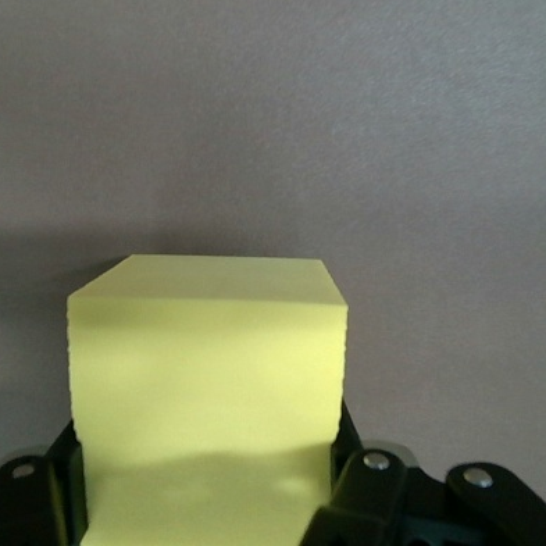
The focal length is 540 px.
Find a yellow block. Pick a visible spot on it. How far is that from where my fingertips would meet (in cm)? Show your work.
Where the fingertips would meet: pixel (215, 410), depth ≈ 16.4 cm
Yellow block: pixel (206, 359), depth ≈ 11.6 cm
Forward = object depth - fingertip depth = 11.6 - 16.4 = -4.8 cm
Right of the fingertips ≈ 0.1 cm
Down from the fingertips ≈ -2.8 cm
Straight-line distance = √(forward² + right² + down²) = √((-4.8)² + 0.1² + (-2.8)²) = 5.6 cm
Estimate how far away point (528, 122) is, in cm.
18.7
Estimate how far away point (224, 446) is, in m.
0.12
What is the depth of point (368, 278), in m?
0.19
